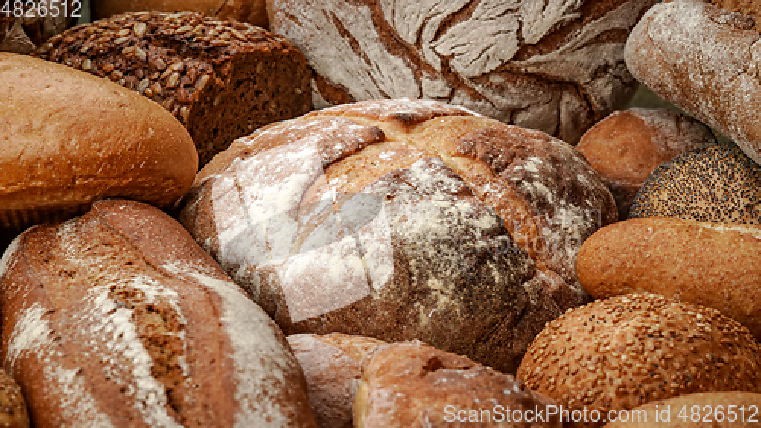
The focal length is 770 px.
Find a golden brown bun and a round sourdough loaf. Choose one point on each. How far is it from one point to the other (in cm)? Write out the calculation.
Golden brown bun: at (638, 146), depth ≈ 53.0 cm
Round sourdough loaf: at (402, 224), depth ≈ 40.4 cm
Difference across the image ≈ 17.3 cm
Depth difference = 53.0 - 40.4 = 12.6 cm
Distance = sqrt(difference across the image^2 + depth difference^2) = sqrt(17.3^2 + 12.6^2) = 21.4 cm
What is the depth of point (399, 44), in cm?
55.8
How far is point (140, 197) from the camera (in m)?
0.424
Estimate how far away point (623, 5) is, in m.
0.538
